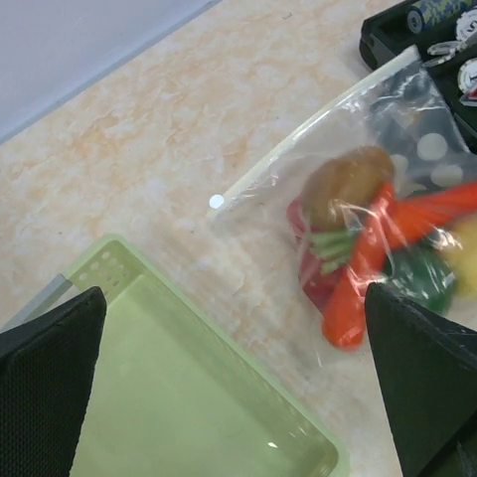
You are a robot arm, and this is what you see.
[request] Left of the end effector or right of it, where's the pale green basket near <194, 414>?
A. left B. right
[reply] A.
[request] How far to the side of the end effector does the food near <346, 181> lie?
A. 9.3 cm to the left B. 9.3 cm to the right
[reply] B.
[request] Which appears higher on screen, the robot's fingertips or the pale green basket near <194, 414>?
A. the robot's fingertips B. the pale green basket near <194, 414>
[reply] A.
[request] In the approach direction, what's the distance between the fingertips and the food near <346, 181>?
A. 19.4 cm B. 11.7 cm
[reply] A.
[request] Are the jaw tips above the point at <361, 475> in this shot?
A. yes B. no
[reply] A.
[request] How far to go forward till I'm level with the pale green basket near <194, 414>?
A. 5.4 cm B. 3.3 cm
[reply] A.
